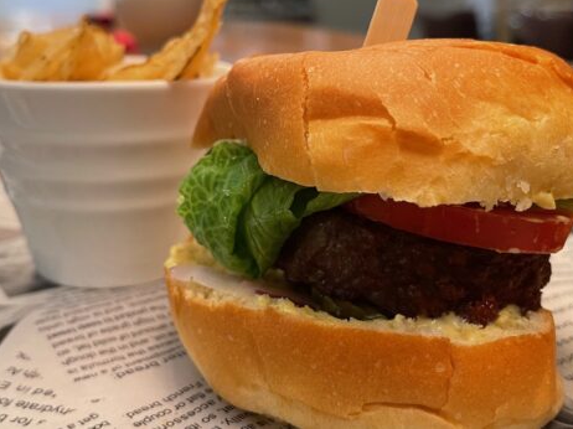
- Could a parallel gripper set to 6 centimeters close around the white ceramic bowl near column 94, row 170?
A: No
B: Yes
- A
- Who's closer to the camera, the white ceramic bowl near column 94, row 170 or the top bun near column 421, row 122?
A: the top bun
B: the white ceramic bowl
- A
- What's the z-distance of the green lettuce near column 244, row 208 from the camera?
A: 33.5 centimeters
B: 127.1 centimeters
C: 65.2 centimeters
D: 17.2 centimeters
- A
